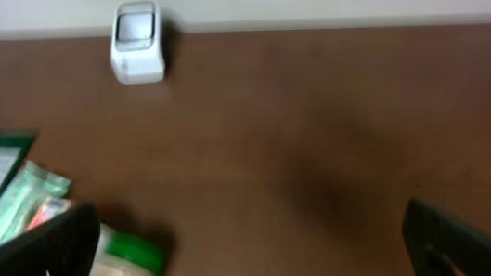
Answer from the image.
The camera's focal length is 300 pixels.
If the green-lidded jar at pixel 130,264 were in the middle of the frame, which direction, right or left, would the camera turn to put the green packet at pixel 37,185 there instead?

Left.

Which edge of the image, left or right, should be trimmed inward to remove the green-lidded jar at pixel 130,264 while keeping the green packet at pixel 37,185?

Right.

